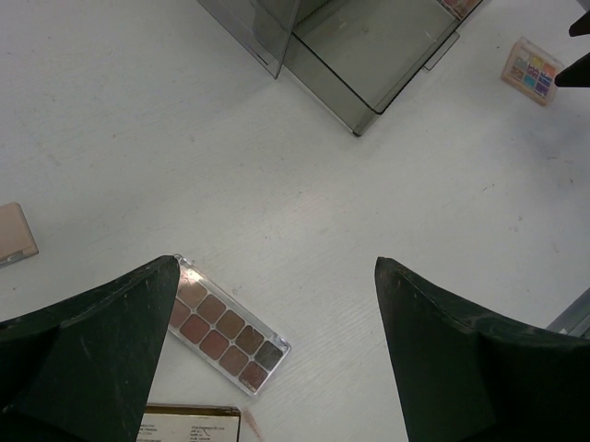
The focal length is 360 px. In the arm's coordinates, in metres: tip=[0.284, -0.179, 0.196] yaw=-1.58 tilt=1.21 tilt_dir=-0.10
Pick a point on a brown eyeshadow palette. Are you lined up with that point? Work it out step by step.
Brown eyeshadow palette: pixel (209, 321)
Where the gripper would land if it went straight down: (235, 305)
Gap right in the picture: about -0.021 m
Gap up in the picture: about -0.014 m
Picture right, in the arm's axes = (cos(yaw), sin(yaw)) = (cos(-1.58), sin(-1.58)) = (-0.009, -1.000)
Picture up, in the arm's axes = (-sin(yaw), cos(yaw)) = (1.000, -0.009)
Move = gap right * picture right + gap up * picture up = -0.021 * (-0.009, -1.000) + (-0.014) * (1.000, -0.009) = (-0.014, 0.021) m
Target = tip + move = (0.284, -0.179) + (-0.014, 0.021) = (0.270, -0.158) m
Distance to move = sqrt((-0.014)^2 + 0.021^2) = 0.025 m
Lined up (within 0.02 m)? 0.025 >= 0.02, so no
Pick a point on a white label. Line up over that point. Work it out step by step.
White label: pixel (159, 427)
Where the gripper would land if it went straight down: (235, 305)
Gap right in the picture: about -0.053 m
Gap up in the picture: about -0.092 m
Picture right, in the arm's axes = (cos(yaw), sin(yaw)) = (cos(-1.58), sin(-1.58)) = (-0.009, -1.000)
Picture up, in the arm's axes = (-sin(yaw), cos(yaw)) = (1.000, -0.009)
Move = gap right * picture right + gap up * picture up = -0.053 * (-0.009, -1.000) + (-0.092) * (1.000, -0.009) = (-0.092, 0.054) m
Target = tip + move = (0.284, -0.179) + (-0.092, 0.054) = (0.192, -0.125) m
Distance to move = sqrt((-0.092)^2 + 0.054^2) = 0.107 m
Lined up already (within 0.02 m)? 0.107 >= 0.02, so no
